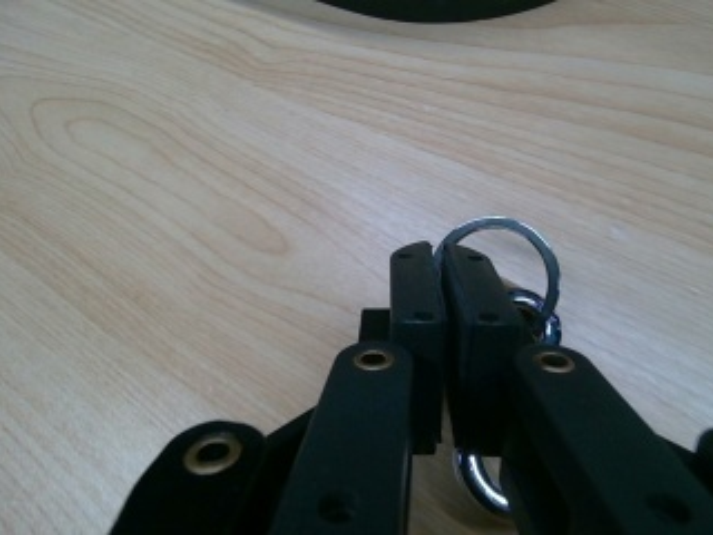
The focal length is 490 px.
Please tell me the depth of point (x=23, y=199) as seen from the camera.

Seen from the camera, point (x=23, y=199) lies at a depth of 16.2 centimetres.

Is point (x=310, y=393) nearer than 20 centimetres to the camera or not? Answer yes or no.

Yes

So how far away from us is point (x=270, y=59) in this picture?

Point (x=270, y=59) sits 17.6 centimetres from the camera.

